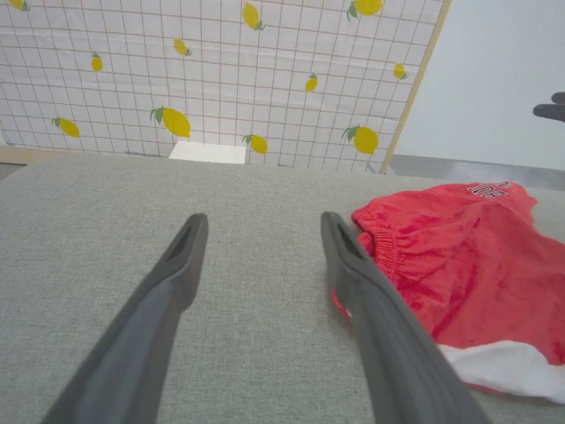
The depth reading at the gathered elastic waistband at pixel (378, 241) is 241 mm.
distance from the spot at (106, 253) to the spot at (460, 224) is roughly 310 mm
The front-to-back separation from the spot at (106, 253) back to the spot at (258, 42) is 484 mm.
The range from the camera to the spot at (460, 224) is 260 mm.
